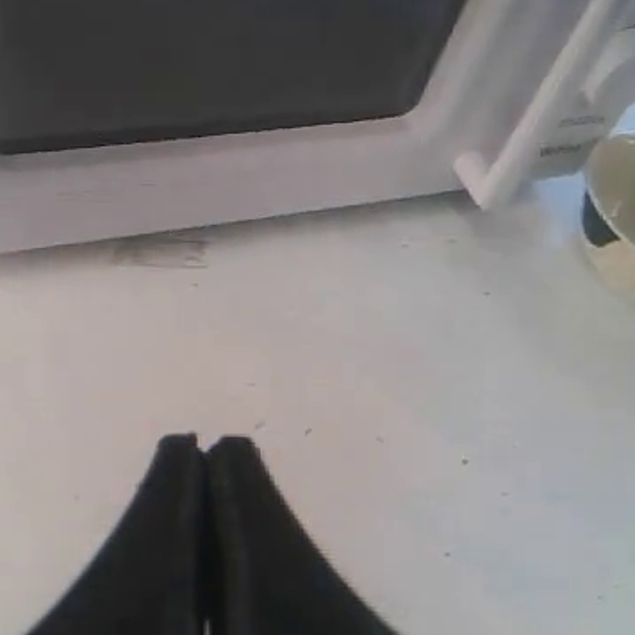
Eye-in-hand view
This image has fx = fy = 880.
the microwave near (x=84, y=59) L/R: left
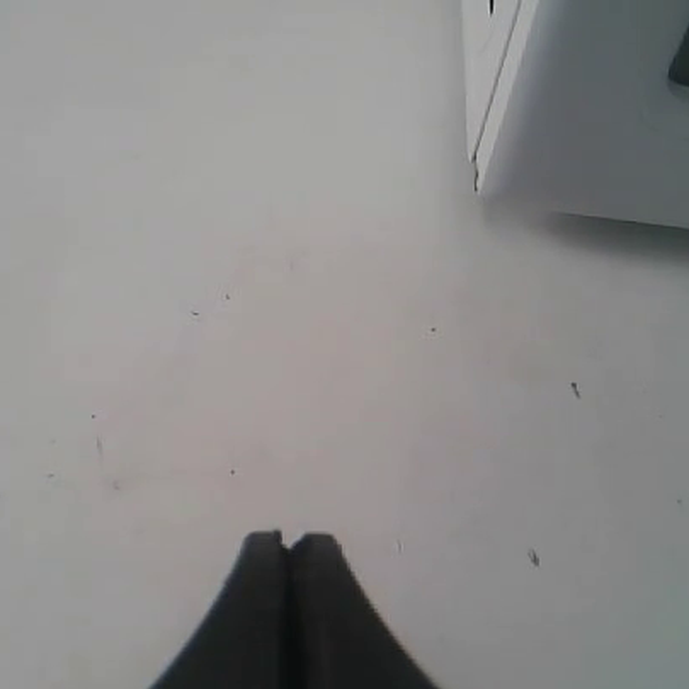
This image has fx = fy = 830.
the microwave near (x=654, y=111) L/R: right
